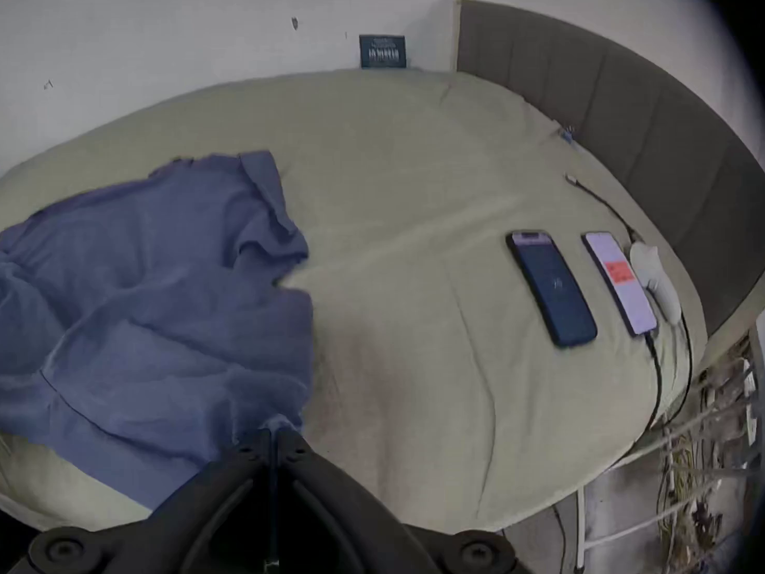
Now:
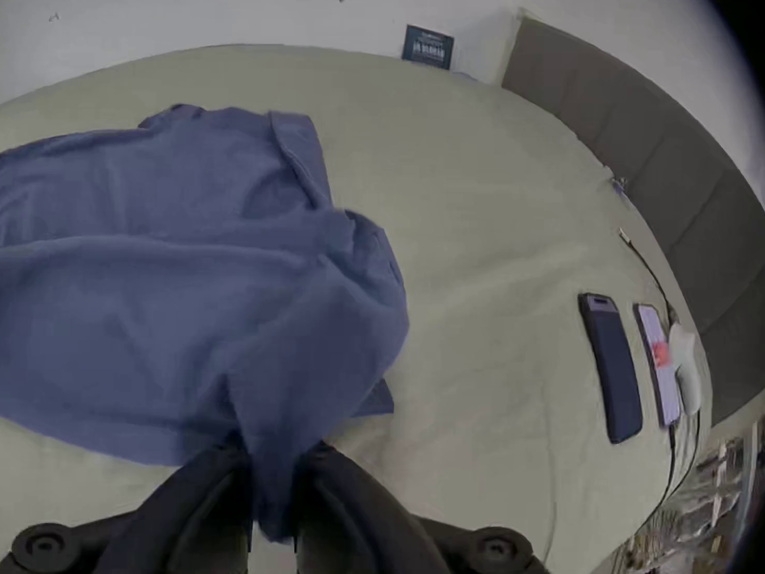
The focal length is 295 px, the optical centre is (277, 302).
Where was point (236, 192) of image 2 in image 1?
[222, 217]
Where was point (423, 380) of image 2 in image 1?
[355, 310]
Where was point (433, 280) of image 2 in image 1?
[362, 247]
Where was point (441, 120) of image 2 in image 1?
[383, 124]
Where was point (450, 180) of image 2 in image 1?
[383, 174]
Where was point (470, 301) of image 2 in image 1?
[393, 256]
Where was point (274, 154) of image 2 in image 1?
[244, 187]
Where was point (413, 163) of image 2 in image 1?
[352, 168]
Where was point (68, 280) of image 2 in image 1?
[122, 289]
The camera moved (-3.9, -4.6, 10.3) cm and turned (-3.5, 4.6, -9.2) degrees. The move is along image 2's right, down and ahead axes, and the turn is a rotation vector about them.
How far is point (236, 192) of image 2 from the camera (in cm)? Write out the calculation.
Match in image 1: (222, 217)
Lens distortion: small
Corrected for the turn = (222, 217) rotated by (3.5, -4.6, 9.2) degrees = (212, 186)
Parallax in x = 212 - 236 = -24 px
Pixels from centre = 212 - 277 = -65 px
Depth = (focal length × move right - pixels from centre × move ahead) / parallax = (295 × (-3.9) - (-65) × 10.3) / (-24) = (-1150.5 - (-669.5)) / (-24) = -481 / (-24) = 20.0 cm
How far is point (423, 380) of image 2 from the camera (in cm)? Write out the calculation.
Match in image 1: (355, 310)
Lens distortion: too large to triangulate
Depth ≈ 15.9 cm
